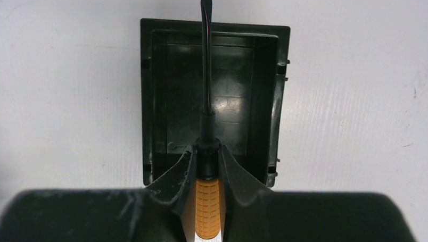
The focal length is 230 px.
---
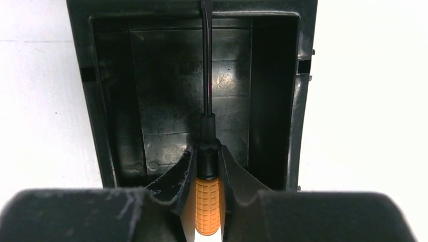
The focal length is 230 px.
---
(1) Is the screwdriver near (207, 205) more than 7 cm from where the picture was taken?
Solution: yes
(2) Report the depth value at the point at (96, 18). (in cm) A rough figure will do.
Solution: 11
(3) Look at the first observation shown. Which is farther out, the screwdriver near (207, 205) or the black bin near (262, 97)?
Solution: black bin
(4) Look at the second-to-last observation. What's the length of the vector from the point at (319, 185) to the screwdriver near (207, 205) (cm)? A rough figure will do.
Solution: 22
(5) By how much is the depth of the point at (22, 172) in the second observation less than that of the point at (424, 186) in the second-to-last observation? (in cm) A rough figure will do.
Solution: 12
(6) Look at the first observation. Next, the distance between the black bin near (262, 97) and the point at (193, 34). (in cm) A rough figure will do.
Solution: 9
